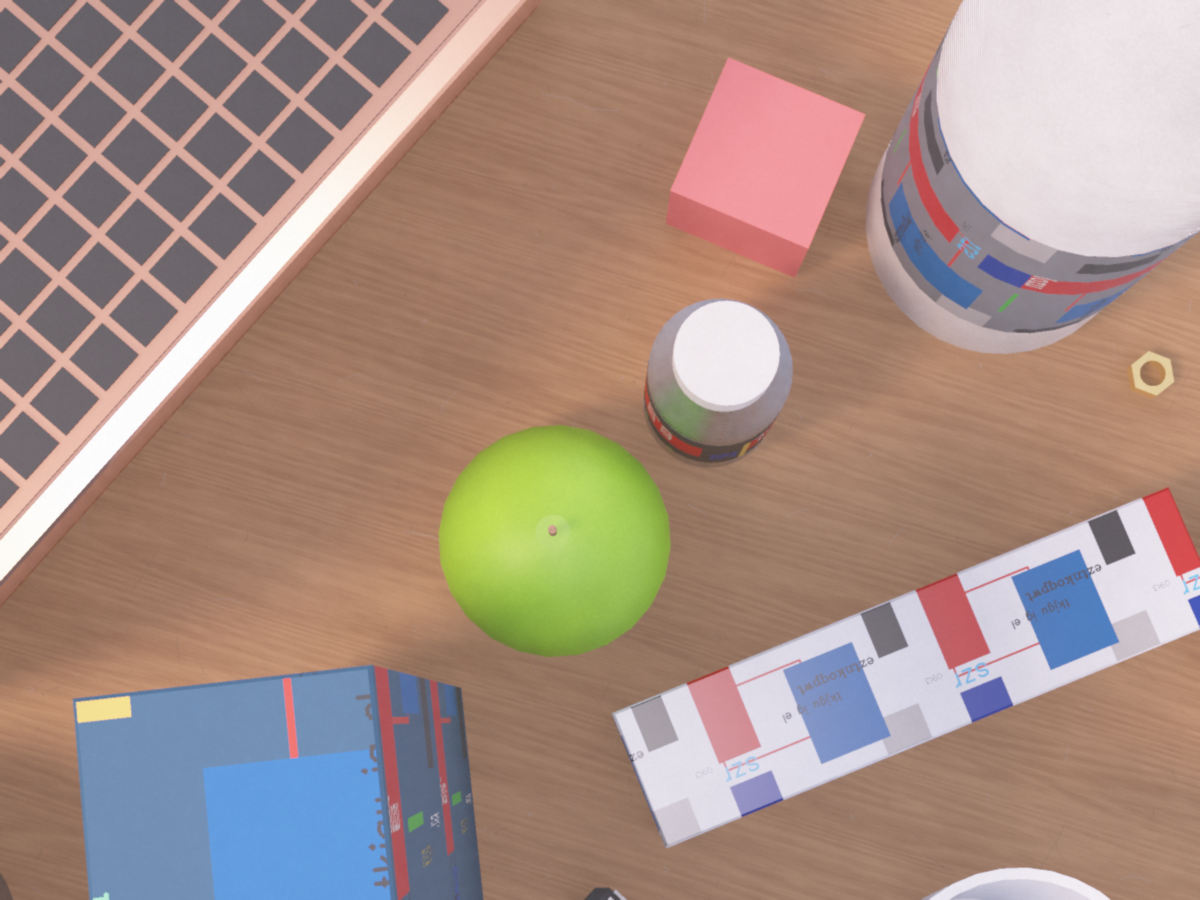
camera range to the box located at (914,667) (m) ... 0.69
farther from camera (the bottle located at (716,382) vs the nut located at (1162,368)) ... nut
the bottle located at (716,382) distance from the box located at (914,667) (m) ... 0.12
the cube located at (762,167) z-depth (m) ... 0.70
point (357,405) distance from point (264,67) (m) ... 0.12
distance from camera to point (264,67) (m) ... 0.74
distance point (126,212) to the nut located at (1162,368) (m) ... 0.34
